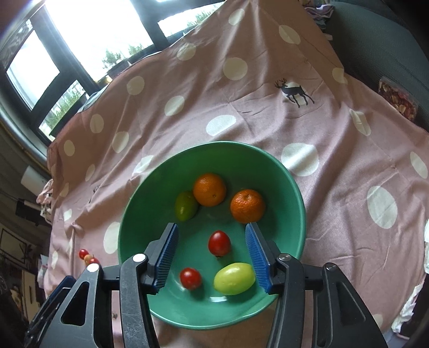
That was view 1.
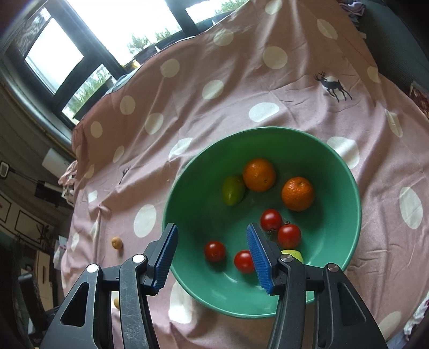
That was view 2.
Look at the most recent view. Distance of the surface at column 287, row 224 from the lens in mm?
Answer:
184 mm
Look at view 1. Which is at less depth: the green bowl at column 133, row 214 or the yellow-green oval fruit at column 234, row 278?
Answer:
The yellow-green oval fruit
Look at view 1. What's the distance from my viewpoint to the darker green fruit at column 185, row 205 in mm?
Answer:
230 mm
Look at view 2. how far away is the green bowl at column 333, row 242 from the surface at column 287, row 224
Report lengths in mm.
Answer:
63 mm
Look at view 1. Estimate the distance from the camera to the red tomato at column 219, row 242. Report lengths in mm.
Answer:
183 mm
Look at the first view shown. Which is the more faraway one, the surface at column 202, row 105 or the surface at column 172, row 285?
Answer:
The surface at column 202, row 105
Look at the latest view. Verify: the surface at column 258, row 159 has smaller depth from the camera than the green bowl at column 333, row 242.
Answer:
No
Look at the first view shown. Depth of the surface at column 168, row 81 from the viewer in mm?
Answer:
425 mm
